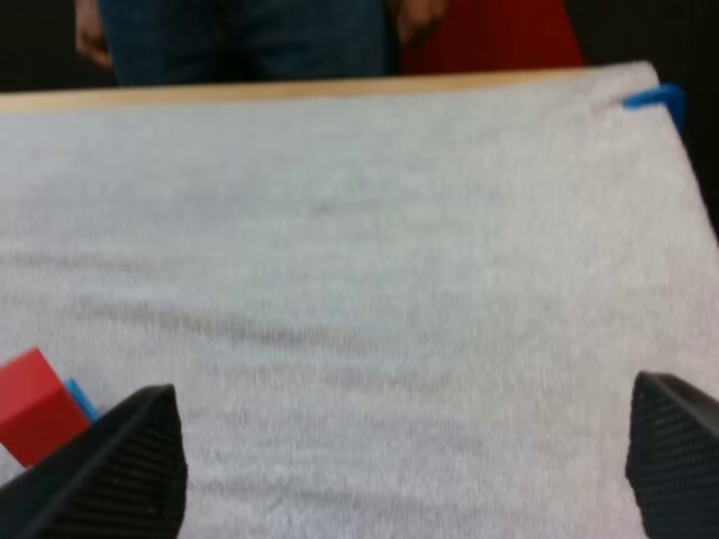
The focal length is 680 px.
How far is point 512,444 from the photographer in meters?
0.388

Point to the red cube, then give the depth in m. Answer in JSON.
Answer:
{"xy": [36, 405], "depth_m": 0.366}

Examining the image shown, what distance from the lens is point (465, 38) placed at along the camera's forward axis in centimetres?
96.3

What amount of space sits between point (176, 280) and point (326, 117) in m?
0.250

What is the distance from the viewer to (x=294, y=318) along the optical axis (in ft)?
1.584

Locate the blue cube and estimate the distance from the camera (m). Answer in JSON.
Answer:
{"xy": [79, 398], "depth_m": 0.403}

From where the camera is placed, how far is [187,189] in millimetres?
618

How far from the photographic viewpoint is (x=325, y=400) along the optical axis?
42.6 cm

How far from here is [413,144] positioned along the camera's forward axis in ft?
2.068

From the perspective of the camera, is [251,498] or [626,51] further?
[626,51]

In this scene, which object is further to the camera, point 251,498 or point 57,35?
point 57,35

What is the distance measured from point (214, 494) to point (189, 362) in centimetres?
10.6

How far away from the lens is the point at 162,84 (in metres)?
0.821

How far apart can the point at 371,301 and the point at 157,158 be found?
0.300 metres

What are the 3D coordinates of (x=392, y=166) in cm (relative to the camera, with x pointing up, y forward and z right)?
(10.1, 60.8, 2.2)

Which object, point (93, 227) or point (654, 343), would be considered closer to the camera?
point (654, 343)

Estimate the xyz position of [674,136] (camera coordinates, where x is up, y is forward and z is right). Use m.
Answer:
(0.123, 0.590, 0.262)

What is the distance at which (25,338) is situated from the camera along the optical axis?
1.635 feet

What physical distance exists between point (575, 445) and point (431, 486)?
8.4cm
